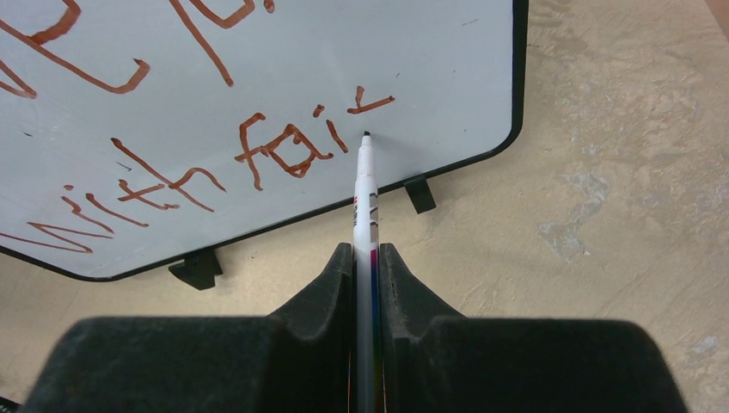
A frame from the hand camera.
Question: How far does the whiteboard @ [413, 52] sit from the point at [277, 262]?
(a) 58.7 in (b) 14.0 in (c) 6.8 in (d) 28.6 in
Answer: (c)

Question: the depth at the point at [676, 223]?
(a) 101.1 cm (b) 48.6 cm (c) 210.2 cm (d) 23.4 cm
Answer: (d)

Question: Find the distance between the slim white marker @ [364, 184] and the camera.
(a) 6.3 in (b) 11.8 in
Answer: (a)

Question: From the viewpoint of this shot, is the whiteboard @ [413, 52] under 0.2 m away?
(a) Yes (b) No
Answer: (a)

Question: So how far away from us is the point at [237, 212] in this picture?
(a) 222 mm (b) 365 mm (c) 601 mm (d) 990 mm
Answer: (a)

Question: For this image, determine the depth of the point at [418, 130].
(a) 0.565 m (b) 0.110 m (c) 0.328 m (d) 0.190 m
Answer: (d)

